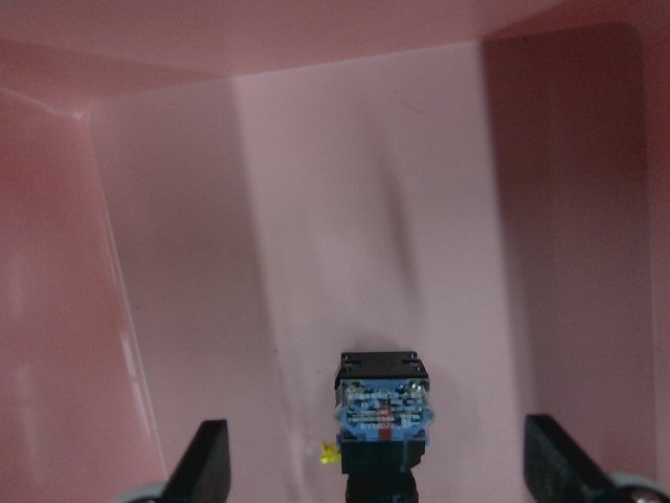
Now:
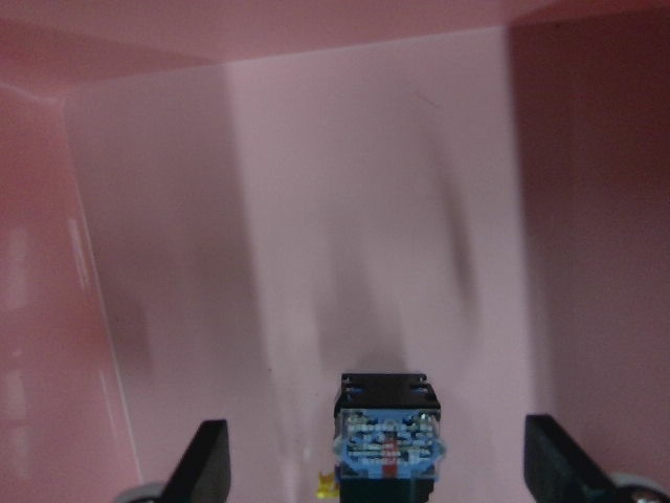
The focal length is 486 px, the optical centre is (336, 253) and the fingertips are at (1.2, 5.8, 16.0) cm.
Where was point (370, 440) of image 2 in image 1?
[367, 407]
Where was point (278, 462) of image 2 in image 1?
[285, 434]
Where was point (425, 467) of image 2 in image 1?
[416, 431]
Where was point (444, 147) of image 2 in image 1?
[428, 149]
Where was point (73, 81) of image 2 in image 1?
[95, 96]
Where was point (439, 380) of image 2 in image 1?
[428, 358]
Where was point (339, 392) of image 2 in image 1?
[339, 368]
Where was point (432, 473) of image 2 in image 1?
[423, 436]
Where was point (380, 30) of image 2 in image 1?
[370, 47]
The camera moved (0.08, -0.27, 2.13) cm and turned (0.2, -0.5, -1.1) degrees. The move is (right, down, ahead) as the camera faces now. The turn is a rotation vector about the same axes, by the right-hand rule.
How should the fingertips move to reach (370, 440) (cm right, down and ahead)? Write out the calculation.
Match in image 1: (367, 407)
Lens distortion: small
Without the rotation = (367, 407) rotated by (-0.2, 0.5, 1.1) degrees = (368, 410)
Shift in y = 410 − 440 = -30 px
Pixels from centre = 410 − 253 = 157 px
Depth = (focal length × move down − pixels from centre × move ahead) / shift = (486 × (-0.27) − 157 × 2.13) / (-30) = (-131.22 − 334.41) / (-30) = -465.63 / (-30) = 15.5 cm
Right of the camera = (x − centre x) × depth / focal length = (370 − 336) × 15.5 / 486 = 1.1 cm
Down from the camera = (y − centre y) × depth / focal length = (440 − 253) × 15.5 / 486 = 6.0 cm
Offset = (right, down, depth) − fingertips = (1.1, 6.0, 15.5) − (1.2, 5.8, 16.0) = (-0.1, 0.2, -0.5) cm
If I closed now, would that point be between the fingertips? yes
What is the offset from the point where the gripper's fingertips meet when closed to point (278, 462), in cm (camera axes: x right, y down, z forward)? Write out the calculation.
Match in image 1: (285, 434)
Lens distortion: small
Without the rotation = (285, 434) rotated by (-0.2, 0.5, 1.1) degrees = (286, 435)
Shift in y = 435 − 462 = -27 px
Pixels from centre = 435 − 253 = 182 px
Depth = (focal length × move down − pixels from centre × move ahead) / shift = (486 × (-0.27) − 182 × 2.13) / (-27) = (-131.22 − 387.66) / (-27) = -518.88 / (-27) = 19.2 cm
Right of the camera = (x − centre x) × depth / focal length = (278 − 336) × 19.2 / 486 = -2.3 cm
Down from the camera = (y − centre y) × depth / focal length = (462 − 253) × 19.2 / 486 = 8.3 cm
Offset = (right, down, depth) − fingertips = (-2.3, 8.3, 19.2) − (1.2, 5.8, 16.0) = (-3.5, 2.5, 3.2) cm
If I closed now, would that point be between the fingertips? no
